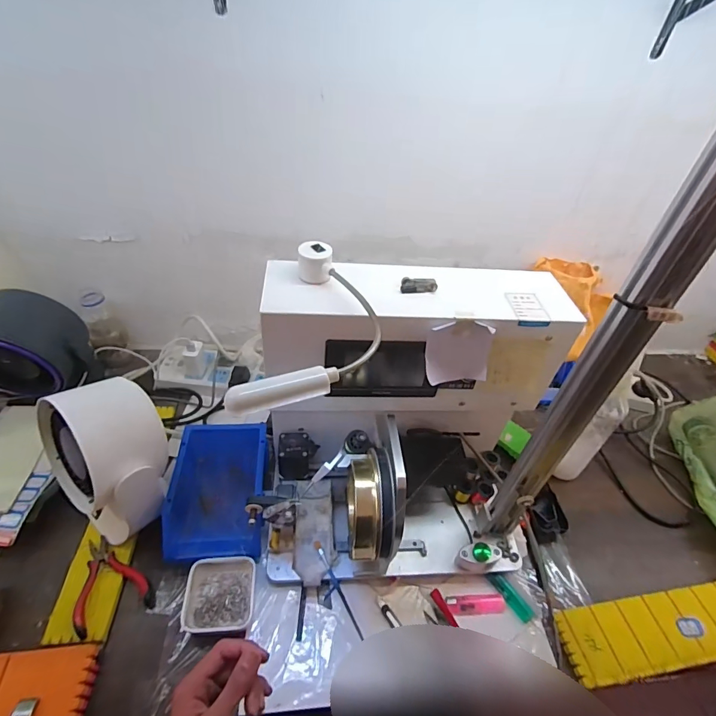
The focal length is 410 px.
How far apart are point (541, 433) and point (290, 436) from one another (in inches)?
13.01

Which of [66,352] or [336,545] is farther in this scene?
[66,352]

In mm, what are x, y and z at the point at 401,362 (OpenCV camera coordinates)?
(61, 6, 576)

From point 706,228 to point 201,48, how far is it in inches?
25.45

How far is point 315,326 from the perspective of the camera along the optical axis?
43.9 cm

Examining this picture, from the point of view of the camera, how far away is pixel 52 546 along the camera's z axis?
0.560m

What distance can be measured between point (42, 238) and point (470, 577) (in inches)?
33.76

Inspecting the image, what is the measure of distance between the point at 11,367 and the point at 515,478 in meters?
0.772

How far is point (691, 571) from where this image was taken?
1.914 feet

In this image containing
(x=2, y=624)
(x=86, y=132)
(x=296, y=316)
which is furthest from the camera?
(x=86, y=132)

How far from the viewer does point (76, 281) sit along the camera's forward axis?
742 mm

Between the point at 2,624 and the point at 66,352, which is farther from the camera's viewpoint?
the point at 66,352

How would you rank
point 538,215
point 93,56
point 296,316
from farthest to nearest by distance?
point 538,215, point 93,56, point 296,316

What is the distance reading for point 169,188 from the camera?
28.01 inches

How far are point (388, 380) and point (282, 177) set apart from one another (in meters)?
0.400

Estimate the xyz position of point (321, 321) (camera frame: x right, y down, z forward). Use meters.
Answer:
(-0.039, -0.039, 0.439)

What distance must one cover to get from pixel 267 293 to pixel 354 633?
17.07 inches

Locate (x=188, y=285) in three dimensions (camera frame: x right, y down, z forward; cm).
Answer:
(-32.8, -14.0, 79.5)

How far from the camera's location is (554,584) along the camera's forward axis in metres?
0.576

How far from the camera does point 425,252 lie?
76.3 centimetres

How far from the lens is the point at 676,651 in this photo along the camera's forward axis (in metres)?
0.507

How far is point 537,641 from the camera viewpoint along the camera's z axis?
1.708 feet

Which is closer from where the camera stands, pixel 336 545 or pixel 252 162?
pixel 336 545
